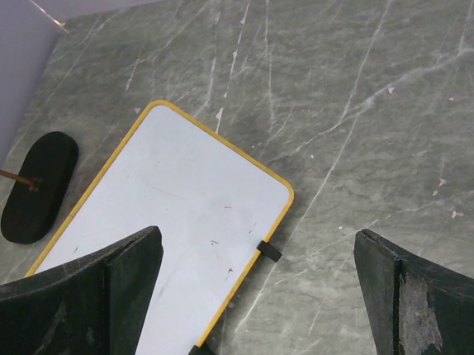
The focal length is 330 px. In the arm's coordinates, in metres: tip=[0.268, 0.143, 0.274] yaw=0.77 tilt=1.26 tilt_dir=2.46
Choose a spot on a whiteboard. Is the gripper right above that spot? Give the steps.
Whiteboard: at (175, 177)
Spot straight below the gripper: (344, 284)
Offset right in the picture ≈ -0.177 m
Offset up in the picture ≈ 0.120 m
Picture right, in the arm's axes = (cos(yaw), sin(yaw)) = (cos(0.77), sin(0.77)) = (0.718, 0.696)
Picture up, in the arm's axes = (-sin(yaw), cos(yaw)) = (-0.696, 0.718)
Move = offset right × picture right + offset up × picture up = -0.177 × (0.718, 0.696) + 0.120 × (-0.696, 0.718) = (-0.211, -0.037) m
Target = tip + move = (0.268, 0.143) + (-0.211, -0.037) = (0.057, 0.106) m
Distance to move = √((-0.211)² + (-0.037)²) = 0.214 m
Lined up (within 0.02 m)? 0.214 ≥ 0.02, so no
